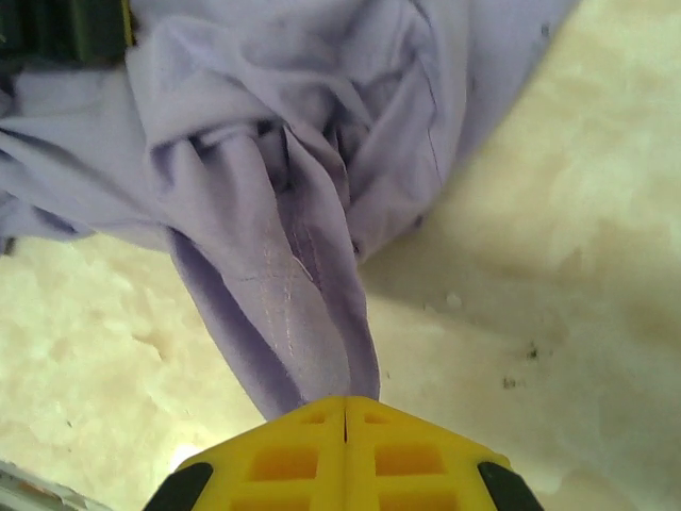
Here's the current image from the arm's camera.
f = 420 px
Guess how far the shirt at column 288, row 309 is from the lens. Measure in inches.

~5.2 in.

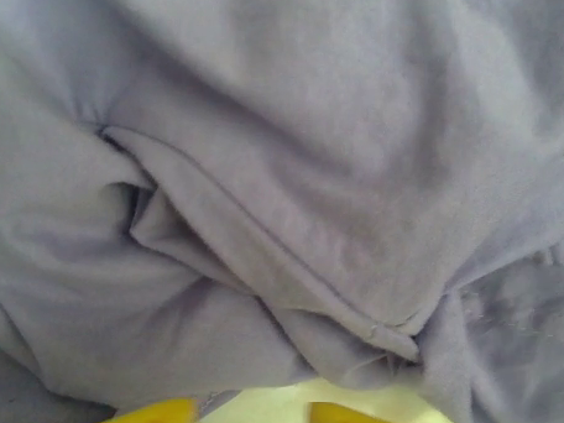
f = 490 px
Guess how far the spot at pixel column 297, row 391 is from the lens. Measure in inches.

~6.7 in.

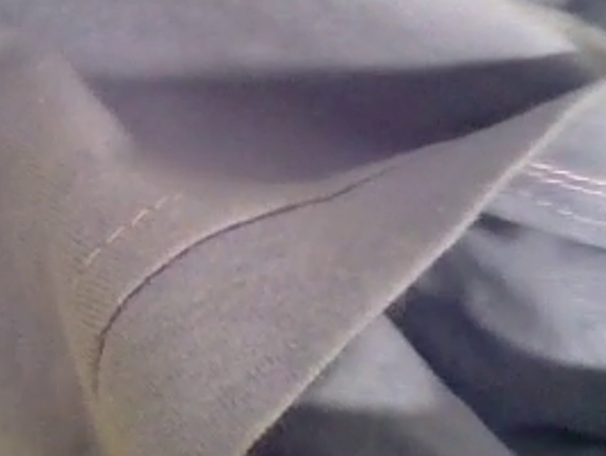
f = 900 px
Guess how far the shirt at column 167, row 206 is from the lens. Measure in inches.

~3.6 in.

